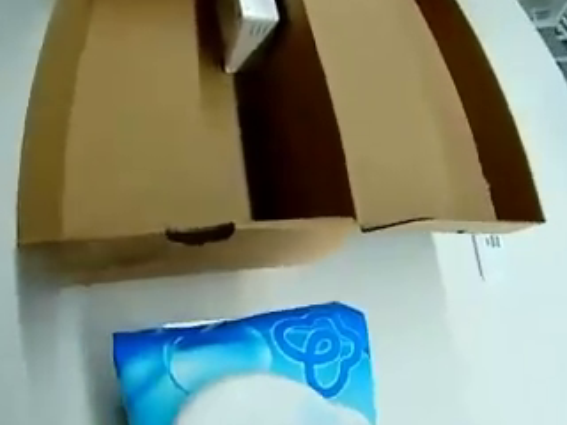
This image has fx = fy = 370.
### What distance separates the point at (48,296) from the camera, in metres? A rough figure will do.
0.19 metres

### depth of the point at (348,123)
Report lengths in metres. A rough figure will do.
0.20 metres

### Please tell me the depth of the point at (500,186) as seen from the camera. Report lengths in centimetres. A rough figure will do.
25 centimetres

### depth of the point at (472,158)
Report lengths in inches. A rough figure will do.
10 inches

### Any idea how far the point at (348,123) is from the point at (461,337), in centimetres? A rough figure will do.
23 centimetres

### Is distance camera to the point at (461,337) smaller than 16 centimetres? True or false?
false

